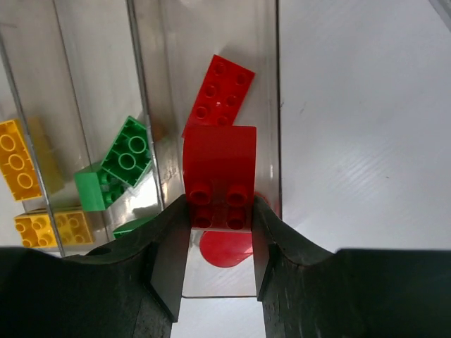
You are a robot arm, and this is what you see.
> In terms of width, is the green lego near (127, 160) larger than 0.01 m?
a. No
b. Yes
b
> Toward the yellow lego near (33, 227): must the green lego near (127, 160) shift left or right in the frame?
a. left
b. right
a
> If the robot picked up the green lego near (127, 160) and carried it over to the yellow lego near (33, 227), would it move up or down in the image?
a. up
b. down
b
